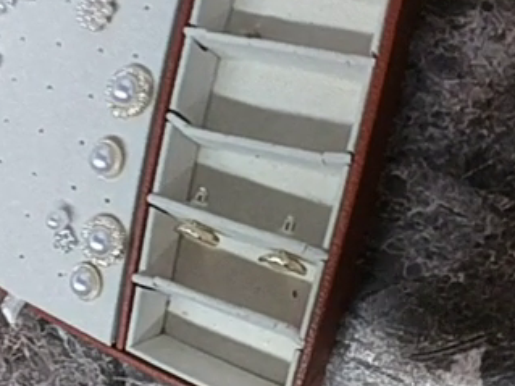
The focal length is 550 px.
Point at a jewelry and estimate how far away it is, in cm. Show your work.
Position in the image: (129, 89)
Edge pixels: (129, 65), (129, 117)
Span in pixels = 117 - 65 = 52 px
Real span: about 1.5 cm
Distance from the camera = focal length * real span / span in pixels = 550 * 1.5 / 52 = 15.9 cm
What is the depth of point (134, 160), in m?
0.156
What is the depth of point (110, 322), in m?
0.160
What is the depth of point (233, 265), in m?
0.168
